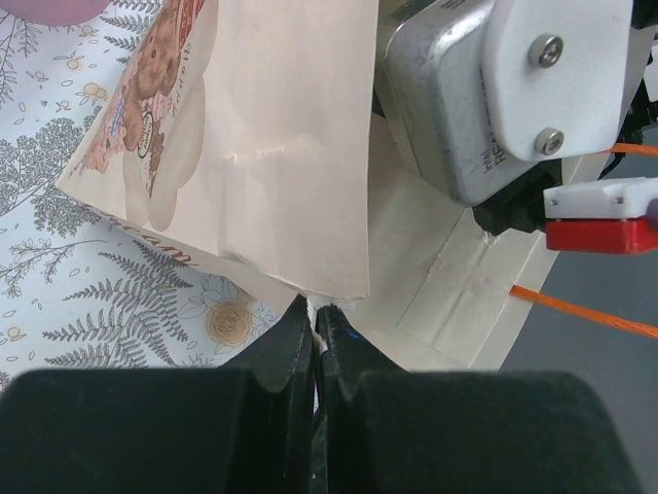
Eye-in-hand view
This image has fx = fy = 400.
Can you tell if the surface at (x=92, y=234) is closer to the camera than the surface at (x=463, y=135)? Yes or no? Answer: No
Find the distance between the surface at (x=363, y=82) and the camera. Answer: 9.2 centimeters
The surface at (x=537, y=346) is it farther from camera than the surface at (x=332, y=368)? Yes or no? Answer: Yes
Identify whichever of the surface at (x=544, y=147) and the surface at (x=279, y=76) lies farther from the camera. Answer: The surface at (x=279, y=76)
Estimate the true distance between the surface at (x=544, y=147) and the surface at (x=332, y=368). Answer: 6.1 centimeters
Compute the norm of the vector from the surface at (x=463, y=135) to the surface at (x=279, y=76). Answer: 6.0 centimeters
